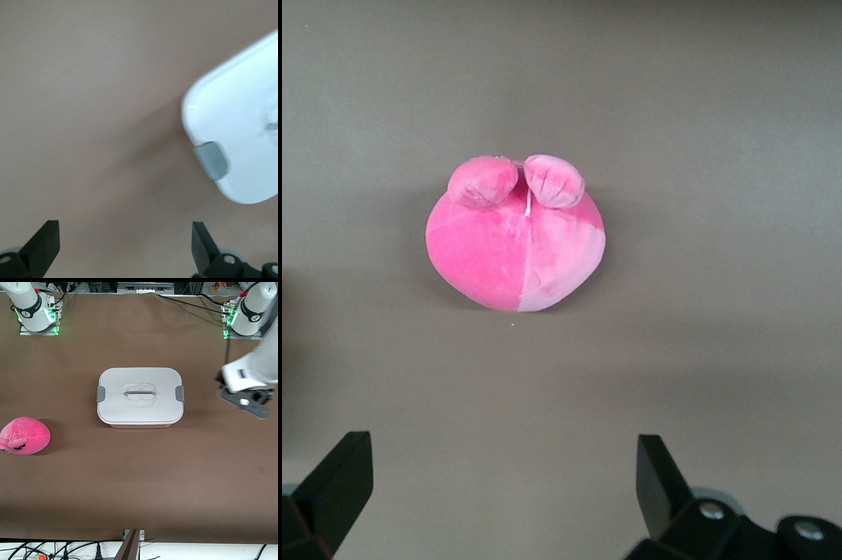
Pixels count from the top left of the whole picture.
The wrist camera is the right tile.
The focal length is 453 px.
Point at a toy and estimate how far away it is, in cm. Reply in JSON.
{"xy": [517, 245], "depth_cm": 40.7}
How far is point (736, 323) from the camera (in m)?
0.57
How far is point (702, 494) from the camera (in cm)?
60.7
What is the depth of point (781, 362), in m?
0.58
